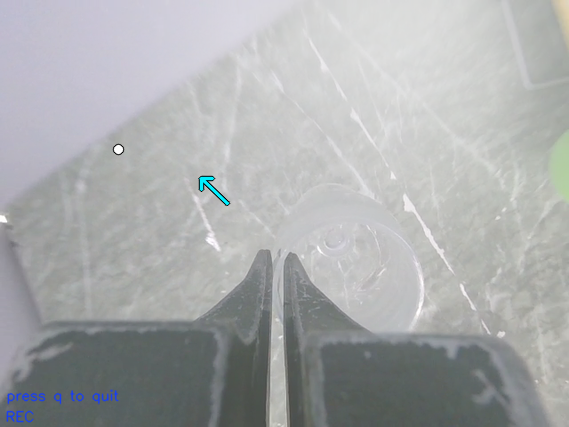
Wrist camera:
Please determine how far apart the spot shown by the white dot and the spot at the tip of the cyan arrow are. 13.3 cm.
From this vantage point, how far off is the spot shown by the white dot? 47.6 cm.
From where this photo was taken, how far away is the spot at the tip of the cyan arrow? 44.5 cm.
